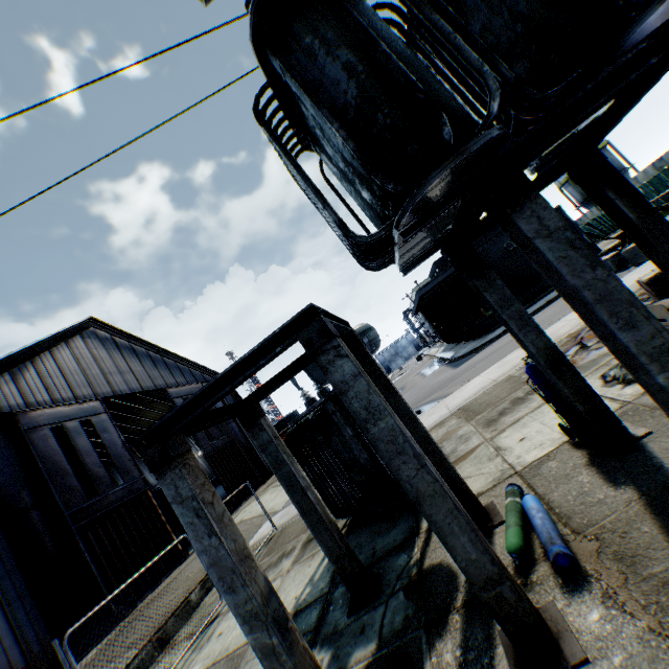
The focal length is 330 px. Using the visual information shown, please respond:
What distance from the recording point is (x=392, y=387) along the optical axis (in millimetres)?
5207

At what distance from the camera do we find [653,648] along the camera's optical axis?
7.84 ft

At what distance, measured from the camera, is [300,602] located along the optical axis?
645cm

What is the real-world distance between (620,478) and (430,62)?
5.64 m

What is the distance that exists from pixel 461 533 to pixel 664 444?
3.11 m

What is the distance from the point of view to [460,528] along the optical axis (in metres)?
2.94

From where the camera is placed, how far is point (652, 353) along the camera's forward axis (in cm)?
271

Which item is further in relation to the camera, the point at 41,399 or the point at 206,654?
the point at 41,399

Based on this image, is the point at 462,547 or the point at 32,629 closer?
the point at 462,547

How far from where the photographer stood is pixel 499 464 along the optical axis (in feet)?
20.5

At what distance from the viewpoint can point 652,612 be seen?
2.59m

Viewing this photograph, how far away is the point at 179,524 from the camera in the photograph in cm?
2414

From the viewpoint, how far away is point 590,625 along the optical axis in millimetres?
2793

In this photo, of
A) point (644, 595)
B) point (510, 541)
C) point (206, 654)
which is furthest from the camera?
point (206, 654)

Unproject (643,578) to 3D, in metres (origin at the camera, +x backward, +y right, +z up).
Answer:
(-2.85, 2.63, -2.08)

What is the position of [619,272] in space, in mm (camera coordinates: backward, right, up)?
(-15719, 13385, 2923)

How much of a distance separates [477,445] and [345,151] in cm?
685

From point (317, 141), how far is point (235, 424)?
29672mm

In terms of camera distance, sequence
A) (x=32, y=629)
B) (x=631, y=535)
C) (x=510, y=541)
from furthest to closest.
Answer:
(x=32, y=629)
(x=510, y=541)
(x=631, y=535)

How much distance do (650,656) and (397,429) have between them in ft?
7.49

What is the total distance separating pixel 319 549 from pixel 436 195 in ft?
27.8

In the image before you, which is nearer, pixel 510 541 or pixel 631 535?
pixel 631 535

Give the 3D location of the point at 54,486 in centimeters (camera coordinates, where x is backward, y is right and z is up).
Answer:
(-1519, -1270, -691)
